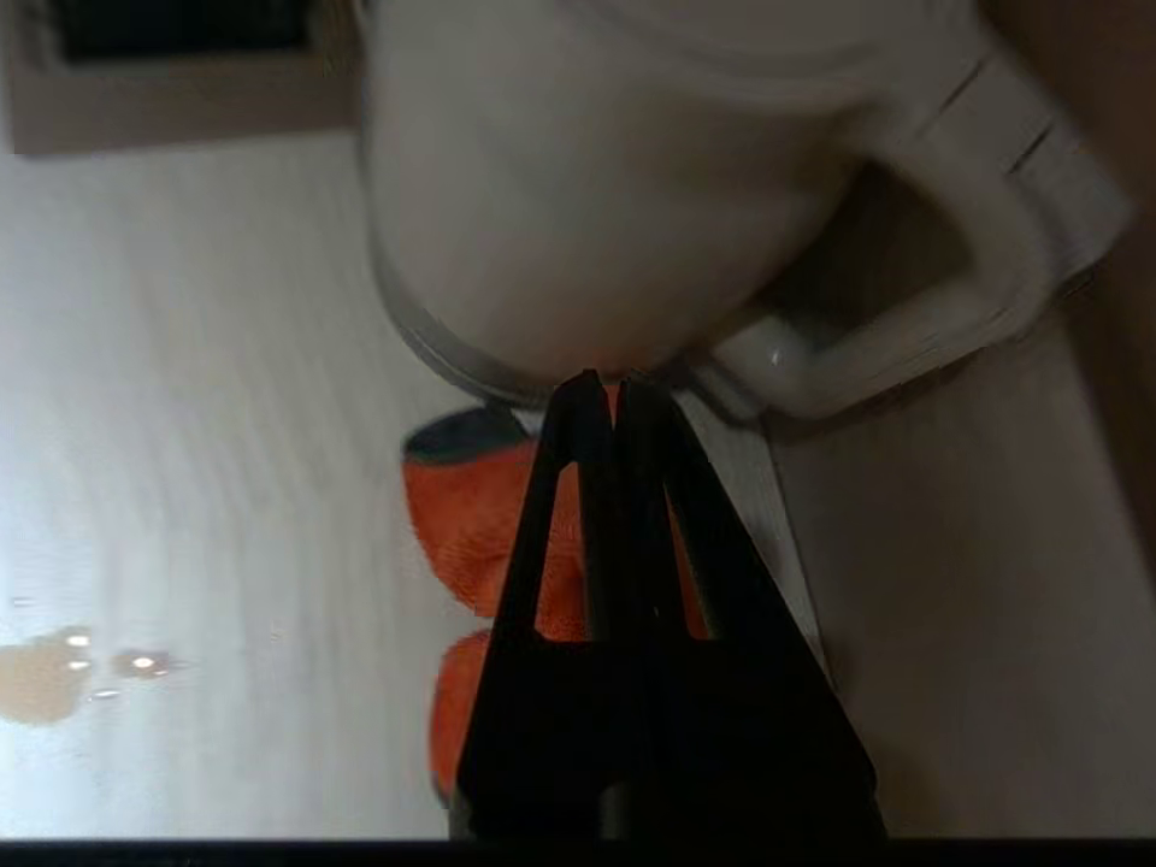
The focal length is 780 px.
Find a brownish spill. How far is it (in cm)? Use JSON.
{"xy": [27, 676], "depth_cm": 26.1}
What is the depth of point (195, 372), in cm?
29.3
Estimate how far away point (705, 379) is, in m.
0.323
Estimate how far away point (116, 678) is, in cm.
26.6
